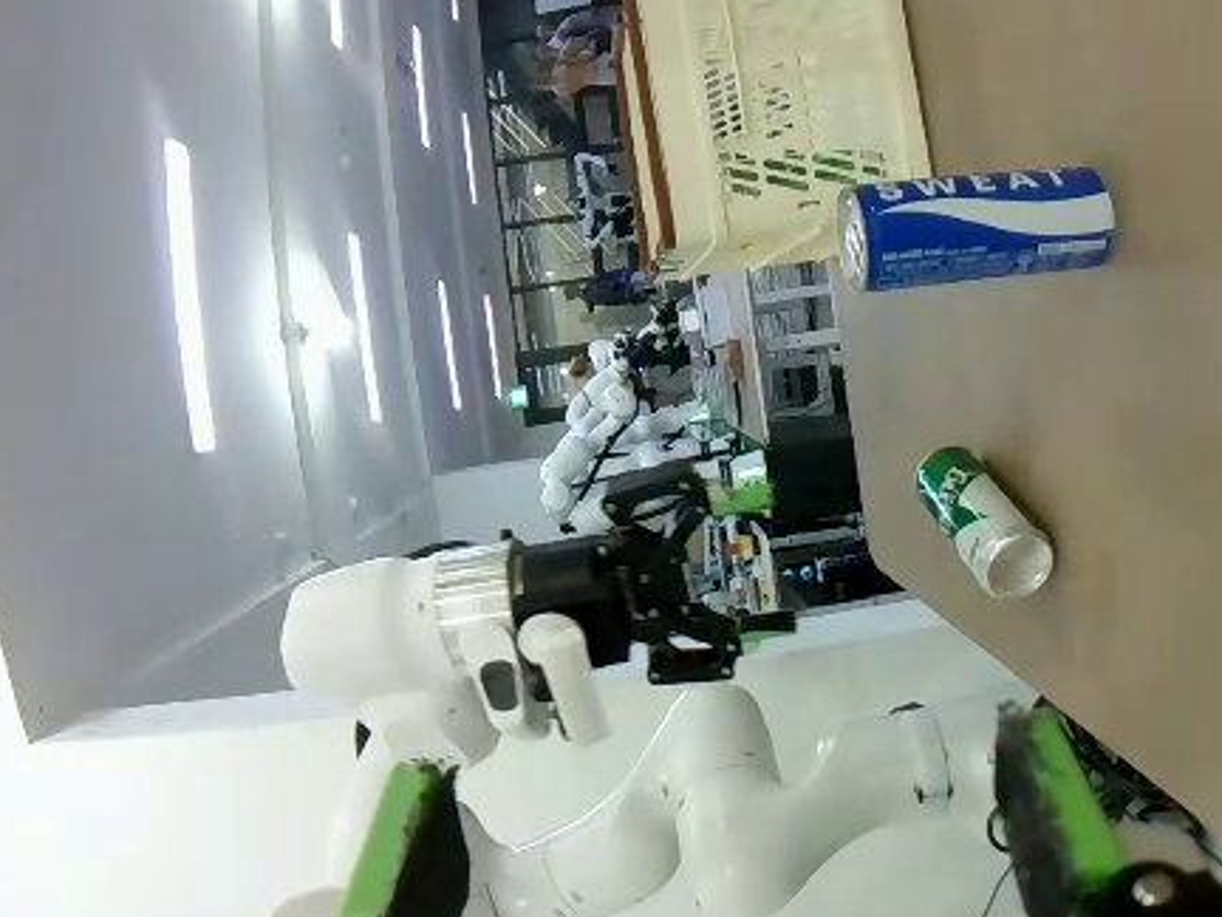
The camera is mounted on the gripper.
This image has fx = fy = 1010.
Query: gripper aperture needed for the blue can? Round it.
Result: The blue can: about 5cm.
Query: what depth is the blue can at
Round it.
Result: 46cm, roughly.
